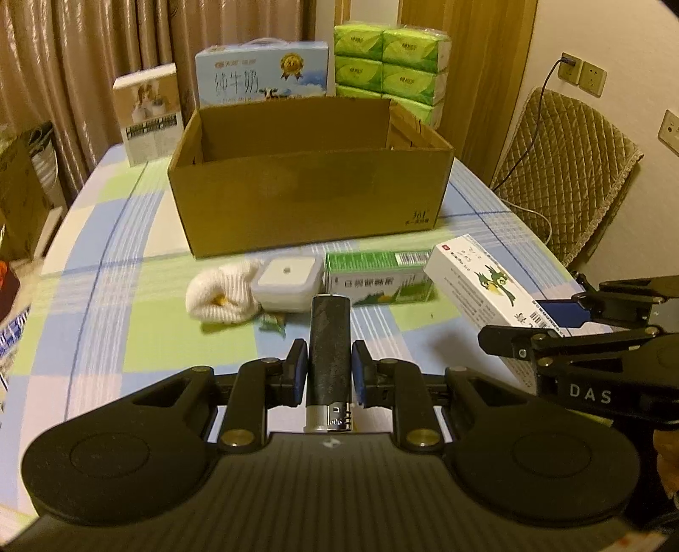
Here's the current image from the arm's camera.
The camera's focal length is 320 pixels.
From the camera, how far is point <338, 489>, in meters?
Approximately 0.046 m.

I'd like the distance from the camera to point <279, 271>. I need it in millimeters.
About 310 mm from the camera.

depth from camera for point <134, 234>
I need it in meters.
I'd estimate 0.406 m.

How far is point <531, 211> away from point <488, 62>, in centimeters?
I get 47.4 cm.

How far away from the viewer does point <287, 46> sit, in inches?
Depth: 20.0 in.

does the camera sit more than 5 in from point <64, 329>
Yes

